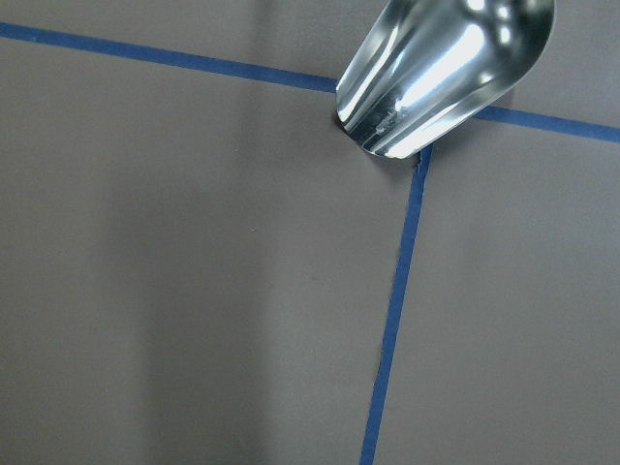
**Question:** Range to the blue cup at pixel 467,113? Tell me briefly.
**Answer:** No blue cup in view, so I can't say.

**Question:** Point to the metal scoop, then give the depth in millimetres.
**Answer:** 446,68, 292 millimetres

